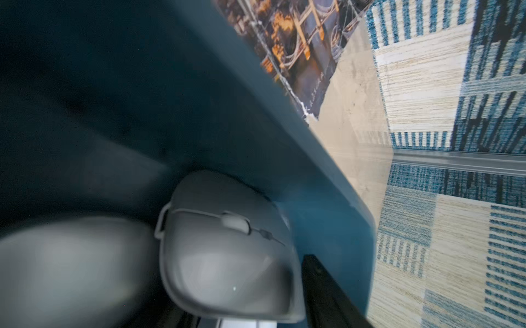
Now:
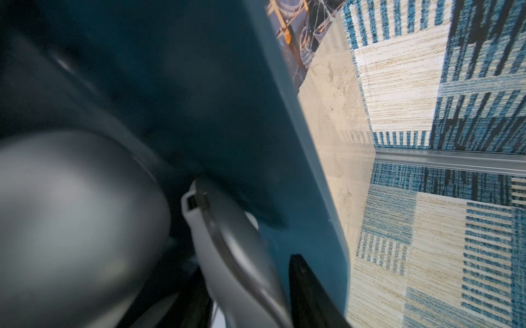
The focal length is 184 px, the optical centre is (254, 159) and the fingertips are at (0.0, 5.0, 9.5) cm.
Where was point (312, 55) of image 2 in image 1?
[341, 51]
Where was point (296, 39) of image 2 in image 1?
[328, 36]
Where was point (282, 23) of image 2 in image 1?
[317, 21]
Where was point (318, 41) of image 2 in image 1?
[346, 38]
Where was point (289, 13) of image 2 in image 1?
[323, 13]
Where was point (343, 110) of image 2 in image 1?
[364, 107]
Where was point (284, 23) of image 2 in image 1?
[319, 22]
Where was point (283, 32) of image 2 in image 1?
[318, 29]
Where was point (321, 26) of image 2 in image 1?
[349, 25]
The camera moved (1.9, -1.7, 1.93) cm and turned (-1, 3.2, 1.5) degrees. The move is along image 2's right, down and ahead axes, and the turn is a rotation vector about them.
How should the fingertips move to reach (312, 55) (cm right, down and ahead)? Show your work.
Match in image 1: (341, 51)
Lens distortion: small
Corrected for the turn = (341, 51) rotated by (1, -3.2, -1.5) degrees = (327, 47)
Parallax in x = 327 − 312 = 15 px
Pixels from centre = 327 − 254 = 73 px
Depth = (focal length × move right − pixels from centre × move ahead) ÷ parallax = (184 × 1.9 − 73 × 1.93) ÷ 15 = (349.6 − 140.89) ÷ 15 = 208.71 ÷ 15 = 13.9 cm
Right of the camera ≈ 4.4 cm
Down from the camera ≈ -7.3 cm
From the fingertips = (right, down, depth) − fingertips = (4.4, -7.3, 13.9) − (0.0, 5.0, 9.5) = (4.4, -12.3, 4.4) cm
Is that point where the fingertips would close? no
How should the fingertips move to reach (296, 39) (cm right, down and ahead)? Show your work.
Match in image 1: (328, 36)
Lens distortion: small
Corrected for the turn = (328, 36) rotated by (1, -3.2, -1.5) degrees = (314, 32)
Parallax in x = 314 − 296 = 18 px
Pixels from centre = 314 − 254 = 60 px
Depth = (focal length × move right − pixels from centre × move ahead) ÷ parallax = (184 × 1.9 − 60 × 1.93) ÷ 18 = (349.6 − 115.8) ÷ 18 = 233.8 ÷ 18 = 13.0 cm
Right of the camera ≈ 3.0 cm
Down from the camera ≈ -7.9 cm
From the fingertips = (right, down, depth) − fingertips = (3.0, -7.9, 13.0) − (0.0, 5.0, 9.5) = (3.0, -12.9, 3.5) cm
Is that point where the fingertips would close? no
